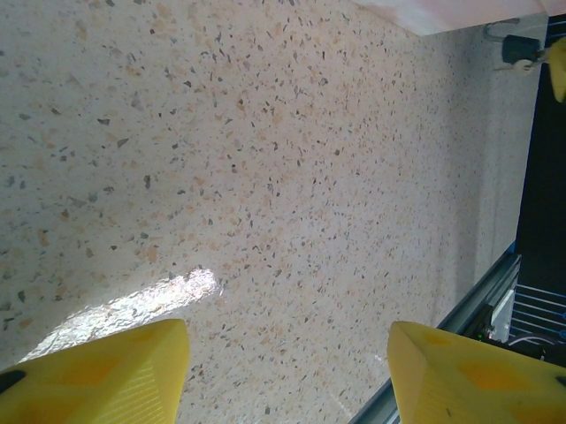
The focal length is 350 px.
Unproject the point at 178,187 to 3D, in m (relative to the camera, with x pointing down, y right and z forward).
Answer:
(-0.008, -0.036, 0.119)

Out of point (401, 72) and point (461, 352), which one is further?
point (401, 72)

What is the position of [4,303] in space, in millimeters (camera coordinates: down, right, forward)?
(24, -72, 89)

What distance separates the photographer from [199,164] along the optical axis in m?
0.124

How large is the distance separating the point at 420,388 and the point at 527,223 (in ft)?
2.332

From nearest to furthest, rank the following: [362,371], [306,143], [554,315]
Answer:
[306,143] < [362,371] < [554,315]

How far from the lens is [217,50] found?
0.122 metres

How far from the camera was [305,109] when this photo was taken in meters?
0.160

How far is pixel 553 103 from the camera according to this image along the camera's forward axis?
0.584m

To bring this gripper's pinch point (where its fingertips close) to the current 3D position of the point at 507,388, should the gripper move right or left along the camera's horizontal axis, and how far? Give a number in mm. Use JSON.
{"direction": "right", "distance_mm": 39}

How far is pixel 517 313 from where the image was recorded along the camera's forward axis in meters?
0.672

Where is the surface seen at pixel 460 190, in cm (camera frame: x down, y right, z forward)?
(-2.1, 17.6, 34.0)

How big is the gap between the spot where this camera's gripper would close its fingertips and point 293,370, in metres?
0.105

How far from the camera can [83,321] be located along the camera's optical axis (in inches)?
4.07

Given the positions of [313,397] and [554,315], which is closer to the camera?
[313,397]

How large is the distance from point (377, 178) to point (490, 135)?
0.839ft

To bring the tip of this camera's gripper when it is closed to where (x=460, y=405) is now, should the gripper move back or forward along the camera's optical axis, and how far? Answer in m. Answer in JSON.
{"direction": "back", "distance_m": 0.036}

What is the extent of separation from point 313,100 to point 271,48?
3.3cm

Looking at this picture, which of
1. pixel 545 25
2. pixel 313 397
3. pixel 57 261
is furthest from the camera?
pixel 545 25

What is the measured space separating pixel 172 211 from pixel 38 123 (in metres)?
0.046

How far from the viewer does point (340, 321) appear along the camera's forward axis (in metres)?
0.211

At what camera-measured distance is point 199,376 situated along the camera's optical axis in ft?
0.455

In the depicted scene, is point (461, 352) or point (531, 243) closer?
point (461, 352)

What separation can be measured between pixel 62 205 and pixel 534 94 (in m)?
0.657

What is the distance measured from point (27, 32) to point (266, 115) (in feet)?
0.268

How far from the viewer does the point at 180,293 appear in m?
0.127

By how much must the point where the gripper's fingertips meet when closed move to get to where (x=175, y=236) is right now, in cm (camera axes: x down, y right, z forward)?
(-2.5, -3.9, 2.8)
